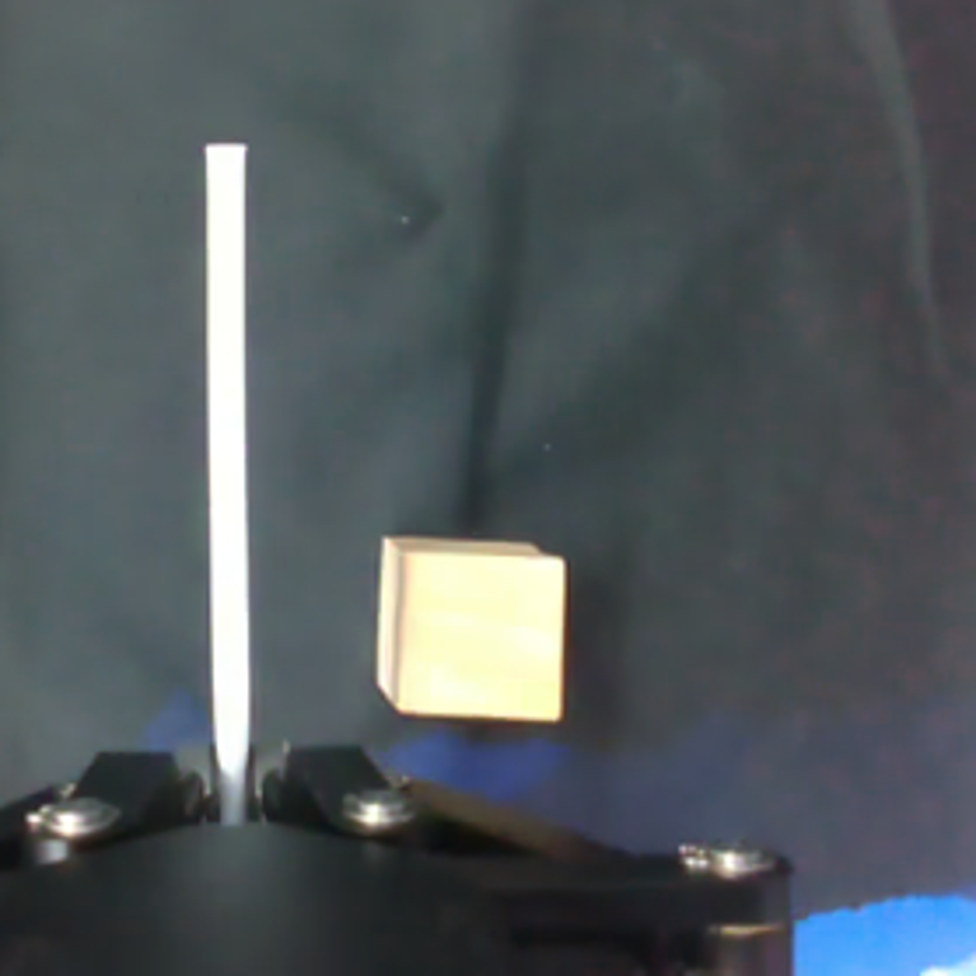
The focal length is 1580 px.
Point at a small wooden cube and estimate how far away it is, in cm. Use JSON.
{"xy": [470, 592], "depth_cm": 29.0}
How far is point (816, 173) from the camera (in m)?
0.32
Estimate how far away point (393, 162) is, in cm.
32.1
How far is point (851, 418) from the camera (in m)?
0.32
